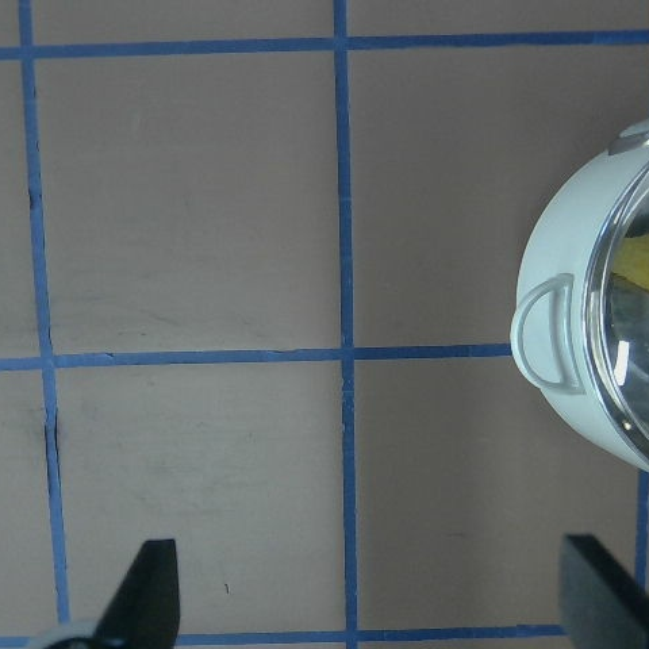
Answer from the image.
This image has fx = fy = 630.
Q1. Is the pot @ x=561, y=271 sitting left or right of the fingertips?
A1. right

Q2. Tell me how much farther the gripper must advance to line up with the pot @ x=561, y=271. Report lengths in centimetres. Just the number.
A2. 23.6

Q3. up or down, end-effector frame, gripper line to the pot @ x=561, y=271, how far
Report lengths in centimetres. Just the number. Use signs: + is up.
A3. +6.8

